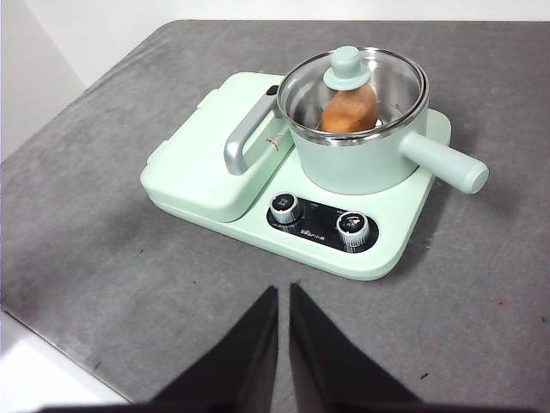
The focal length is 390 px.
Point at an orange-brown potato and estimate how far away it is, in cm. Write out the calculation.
Pixel: (352, 111)
Edge pixels: (326, 108), (377, 108)
Size in the image = 377 - 326 = 51 px
True size ≈ 5.5 cm
Depth = focal length × true size / size in the image = 390 × 5.5 / 51 = 42.1 cm
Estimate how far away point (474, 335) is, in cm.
37.4
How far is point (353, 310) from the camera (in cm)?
42.1
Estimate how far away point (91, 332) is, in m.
0.491
